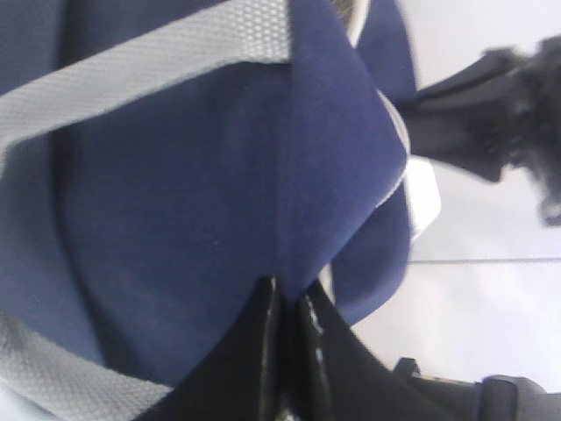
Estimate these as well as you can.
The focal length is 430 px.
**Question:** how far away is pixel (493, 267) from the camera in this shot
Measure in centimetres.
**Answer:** approximately 84.7 centimetres

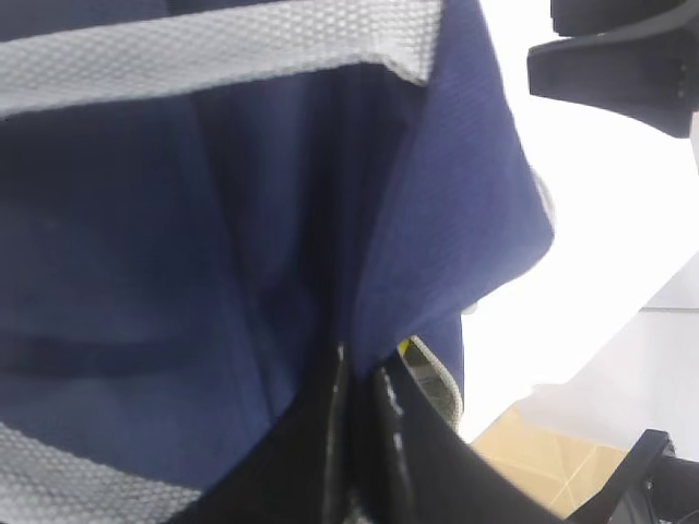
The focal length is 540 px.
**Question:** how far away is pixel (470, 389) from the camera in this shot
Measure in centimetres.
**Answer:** approximately 42.5 centimetres

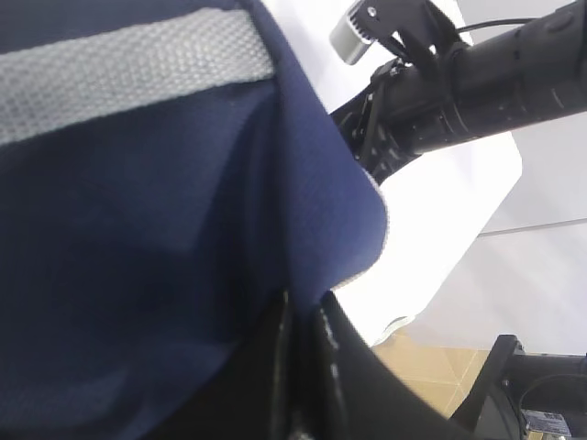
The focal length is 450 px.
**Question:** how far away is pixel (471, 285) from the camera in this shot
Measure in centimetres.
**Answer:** approximately 124.1 centimetres

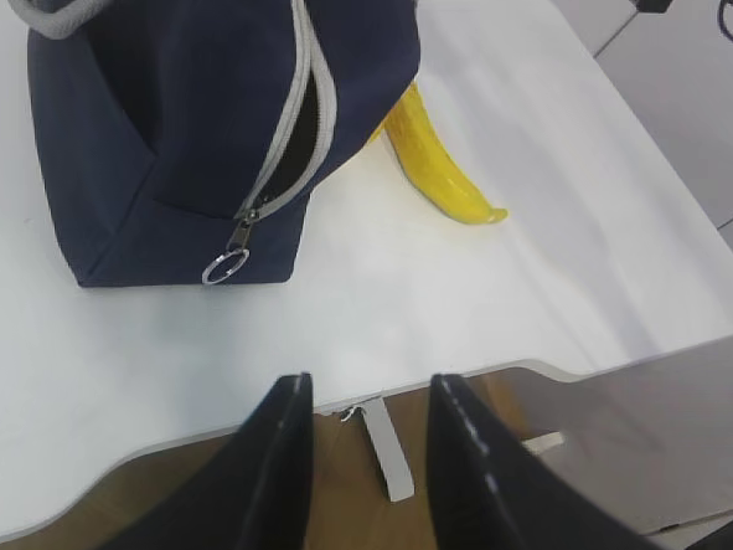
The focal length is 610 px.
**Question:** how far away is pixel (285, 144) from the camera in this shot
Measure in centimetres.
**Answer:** approximately 28.1 centimetres

